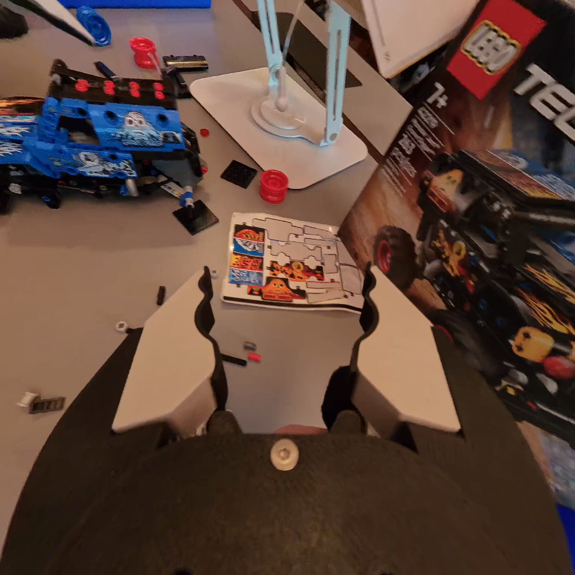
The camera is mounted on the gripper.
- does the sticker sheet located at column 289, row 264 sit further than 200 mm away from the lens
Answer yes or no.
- yes
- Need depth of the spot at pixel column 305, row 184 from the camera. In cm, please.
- approx. 29.4 cm
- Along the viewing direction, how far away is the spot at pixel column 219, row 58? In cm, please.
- approx. 37.7 cm
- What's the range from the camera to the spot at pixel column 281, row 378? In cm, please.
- approx. 19.8 cm
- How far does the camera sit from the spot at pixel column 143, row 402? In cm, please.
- approx. 6.3 cm
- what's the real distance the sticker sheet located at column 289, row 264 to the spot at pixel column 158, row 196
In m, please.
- approx. 0.152 m
